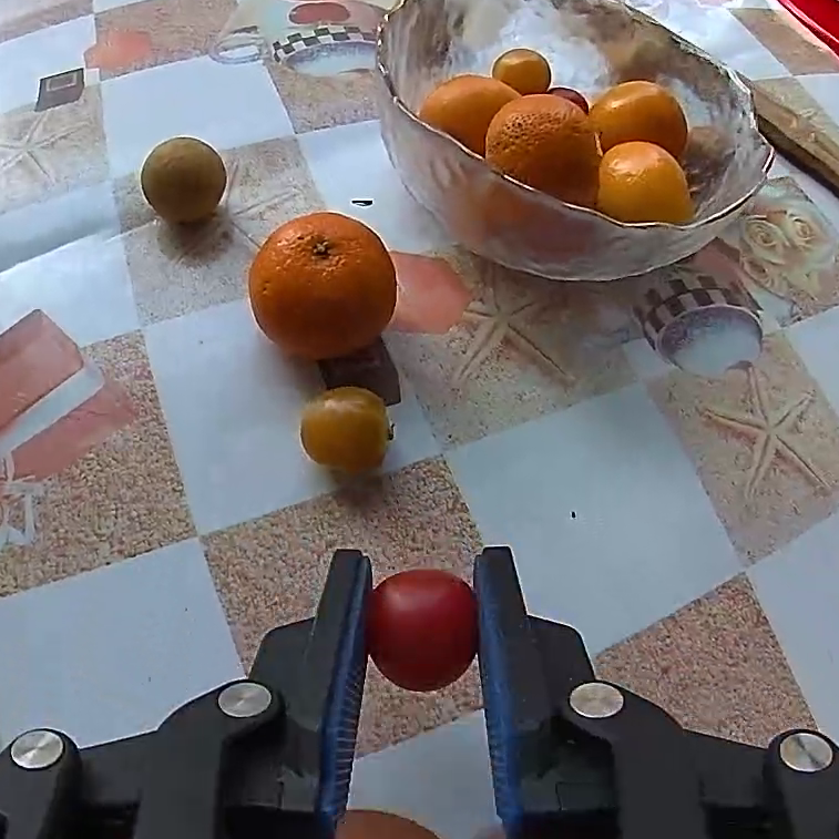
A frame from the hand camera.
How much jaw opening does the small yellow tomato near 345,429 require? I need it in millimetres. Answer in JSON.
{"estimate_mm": 22}
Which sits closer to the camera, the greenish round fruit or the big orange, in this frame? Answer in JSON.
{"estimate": "big orange"}
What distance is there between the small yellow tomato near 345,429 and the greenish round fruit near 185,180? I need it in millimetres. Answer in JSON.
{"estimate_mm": 93}
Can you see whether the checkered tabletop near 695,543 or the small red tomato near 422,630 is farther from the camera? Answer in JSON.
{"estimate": "checkered tabletop"}
